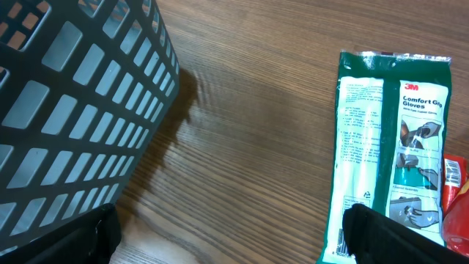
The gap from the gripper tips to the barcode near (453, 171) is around 0.322m.
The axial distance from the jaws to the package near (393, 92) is 0.223m.
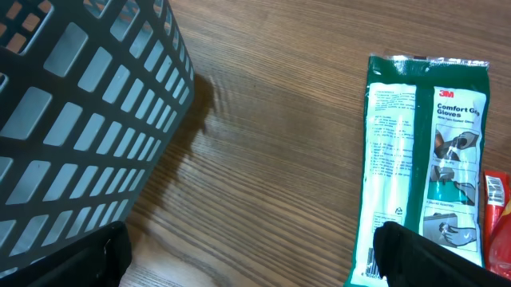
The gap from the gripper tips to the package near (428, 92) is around 0.308m.
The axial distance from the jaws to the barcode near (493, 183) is 0.170m.
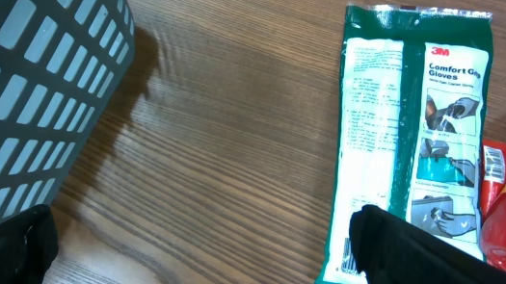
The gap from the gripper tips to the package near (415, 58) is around 0.301m.
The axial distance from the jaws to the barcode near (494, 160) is 0.164m.
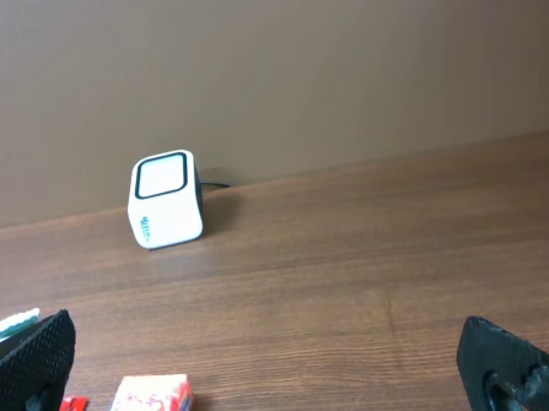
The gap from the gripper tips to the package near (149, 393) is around 0.211m.
